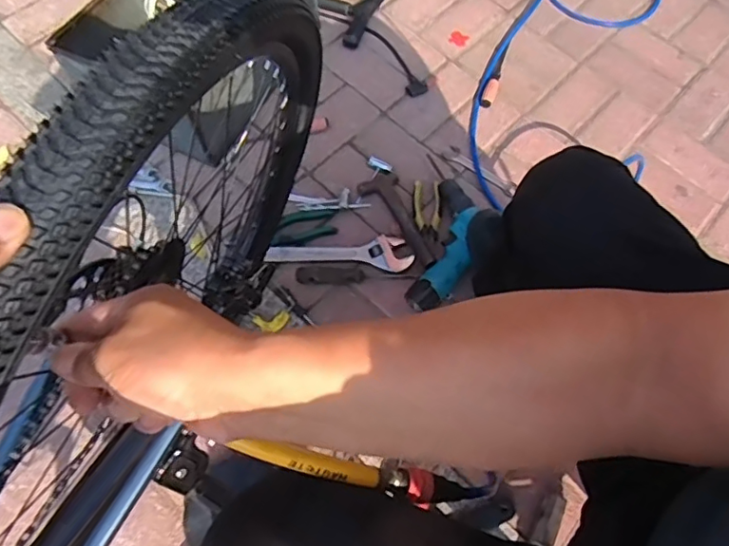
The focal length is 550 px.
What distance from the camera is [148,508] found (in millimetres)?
789

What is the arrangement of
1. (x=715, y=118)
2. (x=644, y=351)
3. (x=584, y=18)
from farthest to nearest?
1. (x=584, y=18)
2. (x=715, y=118)
3. (x=644, y=351)

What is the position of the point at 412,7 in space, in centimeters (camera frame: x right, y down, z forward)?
(10.4, -57.5, 116.1)

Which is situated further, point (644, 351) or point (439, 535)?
point (439, 535)

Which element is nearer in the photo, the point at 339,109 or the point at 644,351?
the point at 644,351

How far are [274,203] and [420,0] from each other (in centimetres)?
65.7

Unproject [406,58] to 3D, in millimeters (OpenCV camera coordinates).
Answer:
(87, -440, 1107)

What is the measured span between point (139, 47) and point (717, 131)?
1101 mm

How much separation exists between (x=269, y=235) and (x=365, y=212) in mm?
216

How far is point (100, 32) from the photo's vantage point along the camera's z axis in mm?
971

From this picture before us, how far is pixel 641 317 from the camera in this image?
0.968 ft

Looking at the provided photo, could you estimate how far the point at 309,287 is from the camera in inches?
36.32

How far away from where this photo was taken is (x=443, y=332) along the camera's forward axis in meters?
0.299

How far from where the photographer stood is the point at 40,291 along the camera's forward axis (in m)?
0.275

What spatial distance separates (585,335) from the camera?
0.949 feet

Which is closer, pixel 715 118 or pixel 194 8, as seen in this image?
pixel 194 8

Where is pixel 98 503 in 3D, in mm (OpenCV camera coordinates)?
(-245, 213, 550)

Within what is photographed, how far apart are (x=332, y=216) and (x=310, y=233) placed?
0.165 feet

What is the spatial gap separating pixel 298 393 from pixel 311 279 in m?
0.627

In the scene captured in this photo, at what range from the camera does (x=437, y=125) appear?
1.055m

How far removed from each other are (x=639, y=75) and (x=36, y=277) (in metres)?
1.179

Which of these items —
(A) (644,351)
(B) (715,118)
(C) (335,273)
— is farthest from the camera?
(B) (715,118)

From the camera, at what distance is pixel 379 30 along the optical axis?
112.8 centimetres
